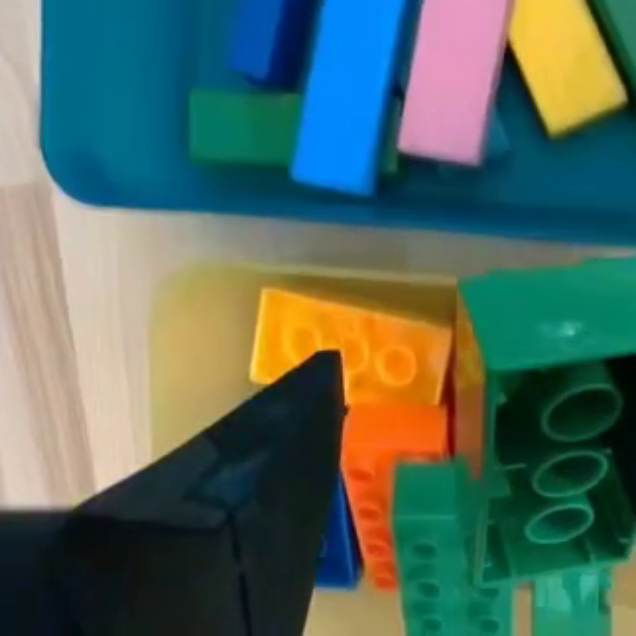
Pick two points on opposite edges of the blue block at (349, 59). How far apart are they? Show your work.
True size ≈ 2.5 cm
Edge pixels: (313, 53), (396, 68)
Apparent size = √((396 - 313)² + (68 - 53)²) = 84 px
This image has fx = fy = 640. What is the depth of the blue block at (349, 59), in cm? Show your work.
Distance = focal length · true size / apparent size = 640 · 2.5 / 84 = 19.0 cm
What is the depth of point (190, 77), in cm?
22.7
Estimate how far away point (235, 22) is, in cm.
20.6
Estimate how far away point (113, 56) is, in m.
0.195
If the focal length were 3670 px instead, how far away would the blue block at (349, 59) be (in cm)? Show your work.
Distance = focal length · true size / apparent size = 3670 · 2.5 / 84 = 109.2 cm
